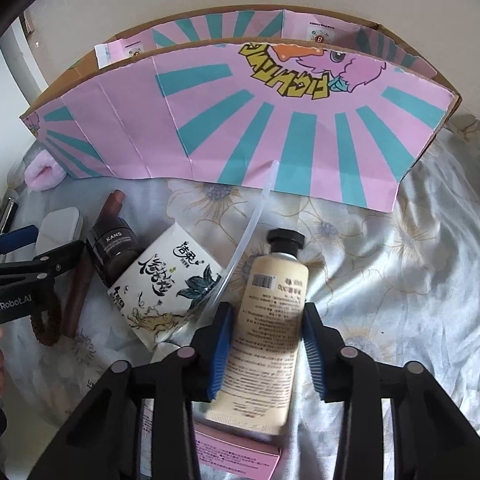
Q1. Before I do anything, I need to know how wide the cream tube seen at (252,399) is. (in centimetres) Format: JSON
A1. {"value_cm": 3.1}

